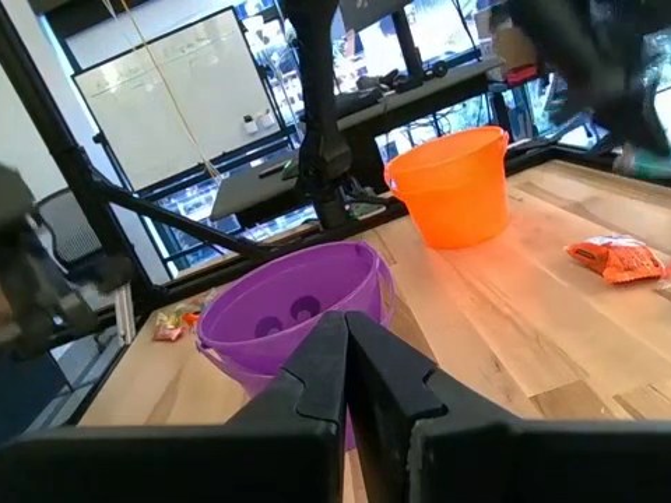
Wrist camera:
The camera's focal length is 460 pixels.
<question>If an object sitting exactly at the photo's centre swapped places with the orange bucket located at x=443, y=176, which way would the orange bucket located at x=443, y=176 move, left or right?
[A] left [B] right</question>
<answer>[A]</answer>
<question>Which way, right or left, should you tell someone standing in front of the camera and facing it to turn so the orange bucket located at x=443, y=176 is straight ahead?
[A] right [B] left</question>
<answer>[B]</answer>
